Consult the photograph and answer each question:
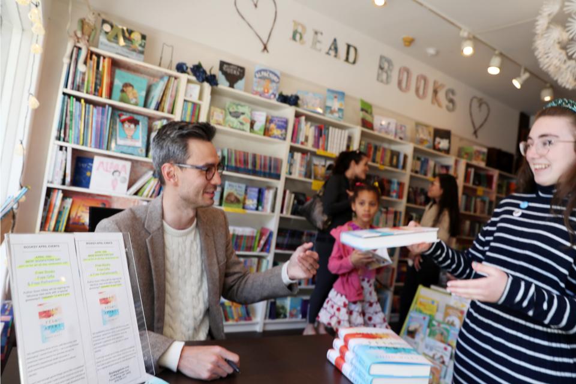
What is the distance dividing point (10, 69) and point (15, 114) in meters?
0.29

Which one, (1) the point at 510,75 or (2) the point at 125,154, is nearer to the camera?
(2) the point at 125,154

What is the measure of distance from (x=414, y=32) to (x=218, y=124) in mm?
2694

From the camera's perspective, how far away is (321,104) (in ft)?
14.2

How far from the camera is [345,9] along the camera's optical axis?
13.7 feet

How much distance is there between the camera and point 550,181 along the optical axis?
1.28 meters

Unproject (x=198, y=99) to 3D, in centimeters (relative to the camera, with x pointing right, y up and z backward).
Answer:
(-83, 86, -347)

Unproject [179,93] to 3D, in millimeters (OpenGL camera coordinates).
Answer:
(-954, 869, -3262)

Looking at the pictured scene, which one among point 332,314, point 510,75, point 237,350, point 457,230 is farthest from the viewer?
point 510,75

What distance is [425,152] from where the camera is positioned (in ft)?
17.6

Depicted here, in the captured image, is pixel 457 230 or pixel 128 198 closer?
pixel 128 198

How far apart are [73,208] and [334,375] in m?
2.71

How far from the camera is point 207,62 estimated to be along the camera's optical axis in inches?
145

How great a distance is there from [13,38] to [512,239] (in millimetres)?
3001

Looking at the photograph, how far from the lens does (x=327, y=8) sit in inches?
167

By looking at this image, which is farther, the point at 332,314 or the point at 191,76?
the point at 191,76

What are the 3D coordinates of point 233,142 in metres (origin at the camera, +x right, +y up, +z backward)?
(-0.58, 0.52, -3.89)

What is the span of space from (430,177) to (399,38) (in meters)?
1.99

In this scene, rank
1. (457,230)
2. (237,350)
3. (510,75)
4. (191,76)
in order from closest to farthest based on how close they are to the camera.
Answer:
1. (237,350)
2. (191,76)
3. (457,230)
4. (510,75)

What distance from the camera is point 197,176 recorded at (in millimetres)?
1541

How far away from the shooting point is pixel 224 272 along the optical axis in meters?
1.65

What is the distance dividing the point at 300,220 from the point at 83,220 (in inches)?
90.2

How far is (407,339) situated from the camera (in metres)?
2.98
